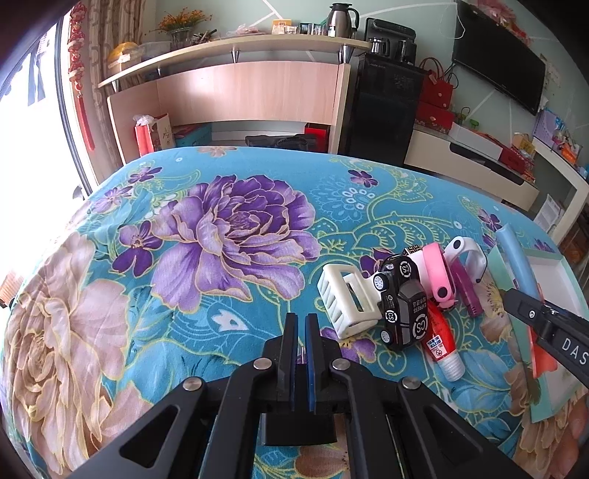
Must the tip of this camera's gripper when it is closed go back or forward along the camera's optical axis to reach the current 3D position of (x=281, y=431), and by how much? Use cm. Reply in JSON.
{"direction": "back", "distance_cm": 3.7}

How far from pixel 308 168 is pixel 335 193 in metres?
0.076

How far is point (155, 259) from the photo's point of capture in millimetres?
199

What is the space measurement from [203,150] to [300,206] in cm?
25.8

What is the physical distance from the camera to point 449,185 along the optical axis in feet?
1.132

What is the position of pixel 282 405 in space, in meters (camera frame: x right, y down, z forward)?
(-0.005, 0.048, 0.063)

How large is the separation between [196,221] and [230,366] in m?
0.167

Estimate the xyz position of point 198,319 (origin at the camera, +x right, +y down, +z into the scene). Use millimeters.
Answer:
(-80, 47, 163)

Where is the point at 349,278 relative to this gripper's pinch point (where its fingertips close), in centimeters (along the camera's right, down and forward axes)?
(4.0, -2.1, 4.2)

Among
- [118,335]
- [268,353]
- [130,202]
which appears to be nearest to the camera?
[268,353]

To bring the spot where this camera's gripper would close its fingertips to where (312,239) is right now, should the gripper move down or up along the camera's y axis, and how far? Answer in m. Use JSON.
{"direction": "up", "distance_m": 0.055}

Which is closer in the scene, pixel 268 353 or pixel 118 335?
pixel 268 353

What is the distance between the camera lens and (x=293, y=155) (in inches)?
13.92

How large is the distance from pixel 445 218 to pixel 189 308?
13.22 inches

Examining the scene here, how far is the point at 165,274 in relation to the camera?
0.190 m

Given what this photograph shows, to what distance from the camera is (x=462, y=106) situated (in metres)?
1.001

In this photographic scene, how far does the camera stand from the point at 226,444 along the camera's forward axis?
0.039 m

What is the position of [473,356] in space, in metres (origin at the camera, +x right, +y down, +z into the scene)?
(0.164, 0.090, 0.150)

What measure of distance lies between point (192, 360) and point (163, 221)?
169 millimetres

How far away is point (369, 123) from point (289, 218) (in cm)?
108.2

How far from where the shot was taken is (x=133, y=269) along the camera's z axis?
189 millimetres

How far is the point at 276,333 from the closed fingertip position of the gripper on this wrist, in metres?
0.040

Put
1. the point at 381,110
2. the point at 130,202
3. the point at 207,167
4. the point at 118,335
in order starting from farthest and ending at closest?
the point at 381,110
the point at 207,167
the point at 130,202
the point at 118,335

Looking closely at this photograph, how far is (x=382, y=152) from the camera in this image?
110.8cm

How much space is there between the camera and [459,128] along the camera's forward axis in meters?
0.943

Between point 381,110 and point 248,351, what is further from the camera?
point 381,110

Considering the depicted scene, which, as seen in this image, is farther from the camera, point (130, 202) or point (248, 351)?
point (130, 202)
